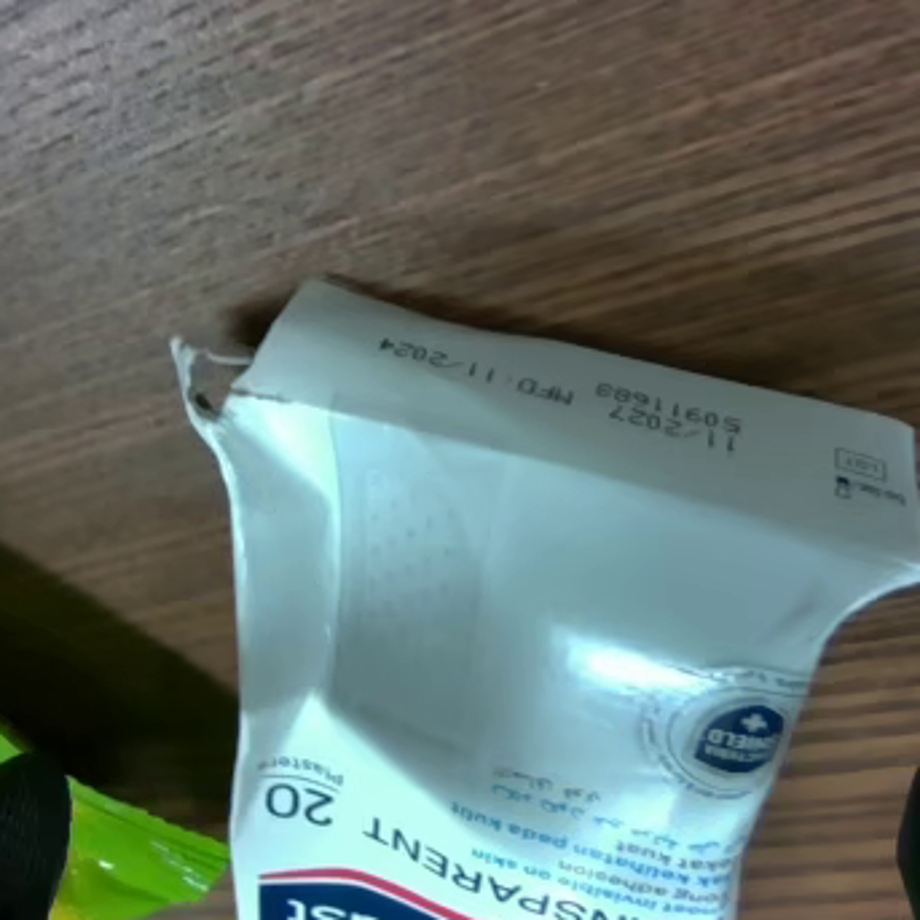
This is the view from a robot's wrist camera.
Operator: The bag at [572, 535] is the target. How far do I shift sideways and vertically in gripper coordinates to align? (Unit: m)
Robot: right 0.01 m / up 0.03 m
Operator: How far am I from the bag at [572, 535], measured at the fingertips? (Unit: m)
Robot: approx. 0.03 m
